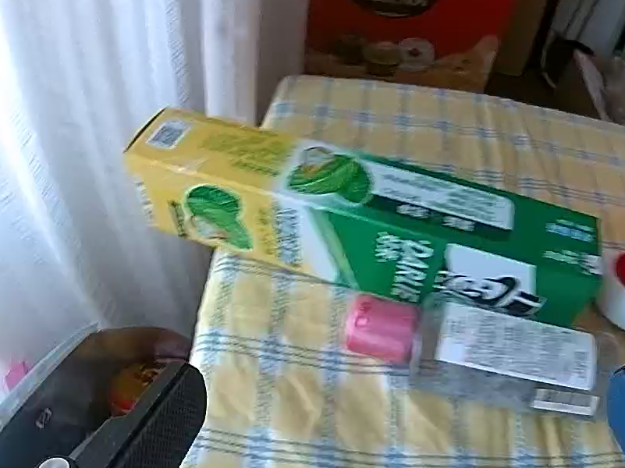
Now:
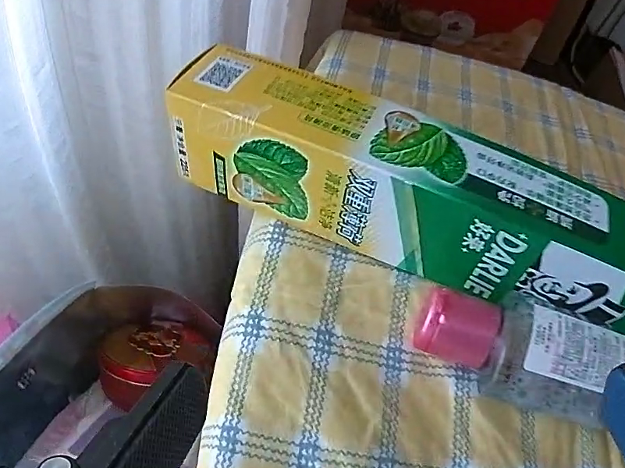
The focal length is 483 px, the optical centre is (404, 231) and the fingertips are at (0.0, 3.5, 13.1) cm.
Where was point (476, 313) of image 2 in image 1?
[394, 314]
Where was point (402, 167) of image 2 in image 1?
[315, 195]
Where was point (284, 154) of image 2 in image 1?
[221, 196]
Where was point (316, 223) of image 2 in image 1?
[261, 251]
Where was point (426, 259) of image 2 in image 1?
[356, 273]
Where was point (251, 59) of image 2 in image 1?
[192, 118]
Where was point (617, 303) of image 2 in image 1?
[531, 294]
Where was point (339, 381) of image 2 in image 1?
[284, 383]
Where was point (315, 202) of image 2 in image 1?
[255, 233]
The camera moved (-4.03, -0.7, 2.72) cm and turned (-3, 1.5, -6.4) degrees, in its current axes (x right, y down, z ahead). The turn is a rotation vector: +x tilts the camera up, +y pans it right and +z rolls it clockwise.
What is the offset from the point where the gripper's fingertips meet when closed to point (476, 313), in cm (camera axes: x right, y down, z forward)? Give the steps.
Same point in image 1: (394, 314)
Lens distortion: small
Without the rotation = (394, 314) rotated by (3, -1.5, 6.4) degrees = (374, 286)
Disparity in x = 374 − 476 = -102 px
Pixels from centre = 374 − 404 = -30 px
Depth = (focal length × move right − pixels from centre × move ahead) ÷ disparity = (483 × (-4.03) − (-30) × 2.72) ÷ (-102) = (-1946.49 − (-81.6)) ÷ (-102) = -1864.89 ÷ (-102) = 18.3 cm
Right of the camera = (x − centre x) × depth ÷ focal length = (476 − 404) × 18.3 ÷ 483 = 2.7 cm
Down from the camera = (y − centre y) × depth ÷ focal length = (313 − 231) × 18.3 ÷ 483 = 3.1 cm
From the fingertips = (right, down, depth) − fingertips = (2.7, 3.1, 18.3) − (0.0, 3.5, 13.1) = (2.7, -0.4, 5.2) cm
Would the fingertips close on that exact spot? no
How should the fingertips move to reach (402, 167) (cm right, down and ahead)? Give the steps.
Same point in image 1: (315, 195)
Lens distortion: small
Without the rotation = (315, 195) rotated by (3, -1.5, 6.4) degrees = (307, 159)
Disparity in x = 307 − 402 = -95 px
Pixels from centre = 307 − 404 = -97 px
Depth = (focal length × move right − pixels from centre × move ahead) ÷ disparity = (483 × (-4.03) − (-97) × 2.72) ÷ (-95) = (-1946.49 − (-263.84)) ÷ (-95) = -1682.65 ÷ (-95) = 17.7 cm
Right of the camera = (x − centre x) × depth ÷ focal length = (402 − 404) × 17.7 ÷ 483 = -0.1 cm
Down from the camera = (y − centre y) × depth ÷ focal length = (167 − 231) × 17.7 ÷ 483 = -2.3 cm
From the fingertips = (right, down, depth) − fingertips = (-0.1, -2.3, 17.7) − (0.0, 3.5, 13.1) = (-0.1, -5.8, 4.6) cm
Would the fingertips close on that exact spot? no
